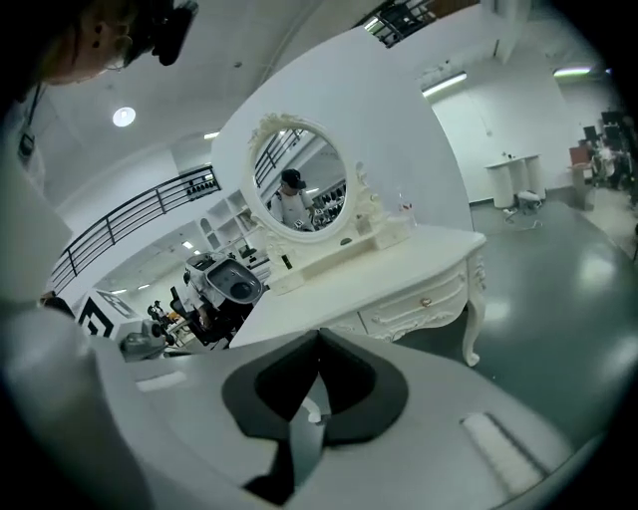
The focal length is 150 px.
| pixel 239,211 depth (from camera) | 201.3 centimetres |
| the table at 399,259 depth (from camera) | 52.3 centimetres |
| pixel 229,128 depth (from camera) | 168.9 centimetres |
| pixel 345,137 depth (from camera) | 63.7 centimetres |
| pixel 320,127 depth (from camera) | 61.2 centimetres |
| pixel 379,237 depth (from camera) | 64.9 centimetres |
